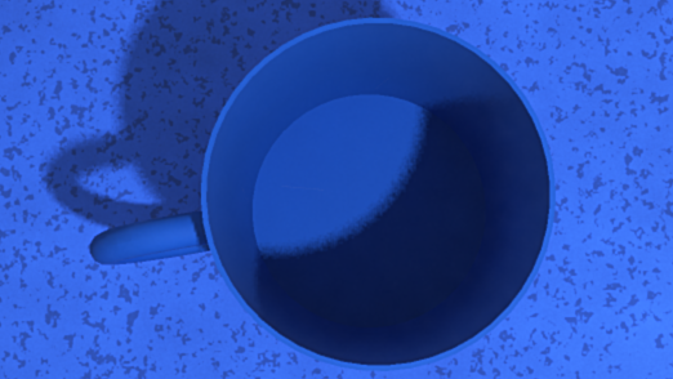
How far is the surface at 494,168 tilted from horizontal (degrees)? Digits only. 85
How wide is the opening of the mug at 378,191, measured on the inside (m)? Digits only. 0.094
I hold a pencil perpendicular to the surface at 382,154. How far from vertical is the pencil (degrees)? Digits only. 0
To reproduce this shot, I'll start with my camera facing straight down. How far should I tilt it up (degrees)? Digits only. 5
